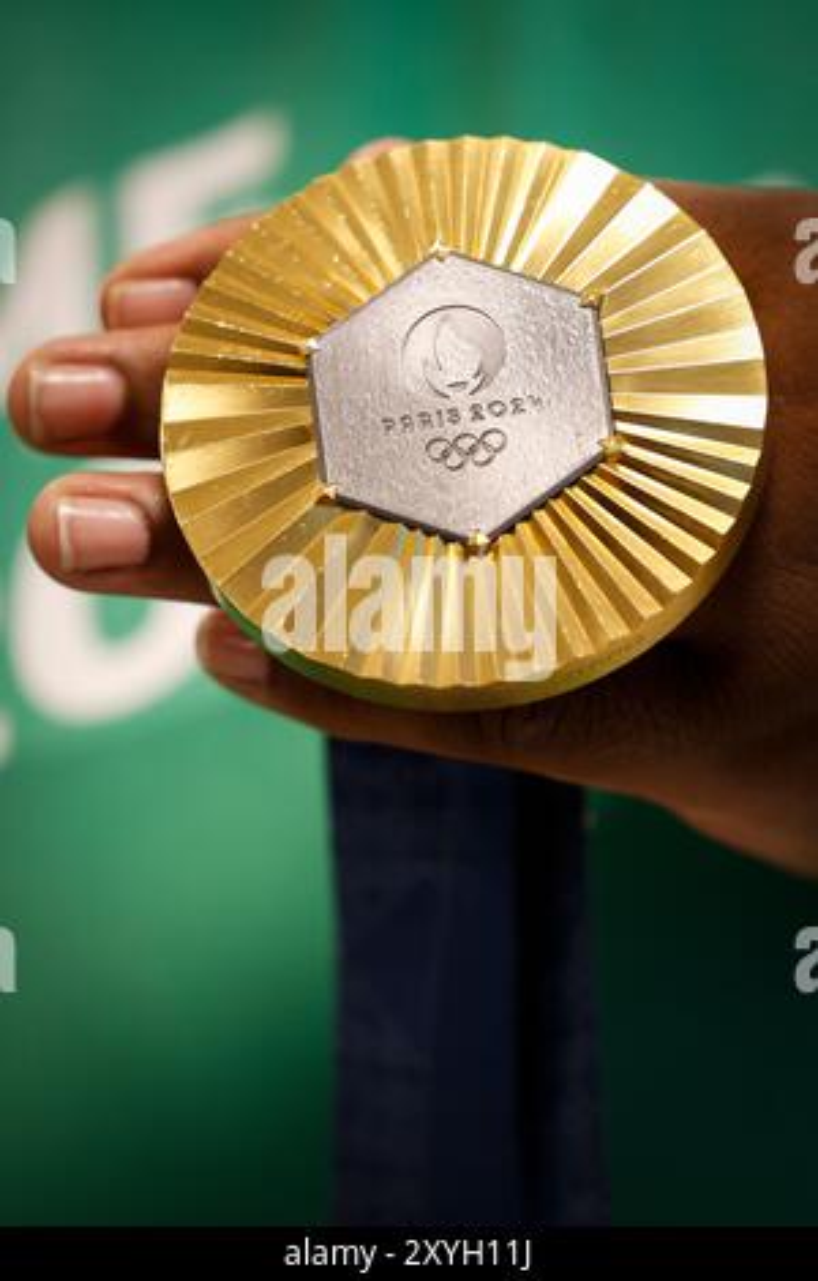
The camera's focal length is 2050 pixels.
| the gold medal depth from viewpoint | 28.7 centimetres |
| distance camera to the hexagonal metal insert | 28.8 centimetres |
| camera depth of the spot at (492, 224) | 30.0 centimetres |
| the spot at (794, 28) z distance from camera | 42.7 centimetres |
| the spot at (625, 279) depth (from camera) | 29.4 centimetres |
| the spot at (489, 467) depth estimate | 28.5 centimetres |
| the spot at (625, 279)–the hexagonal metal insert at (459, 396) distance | 3.0 centimetres |
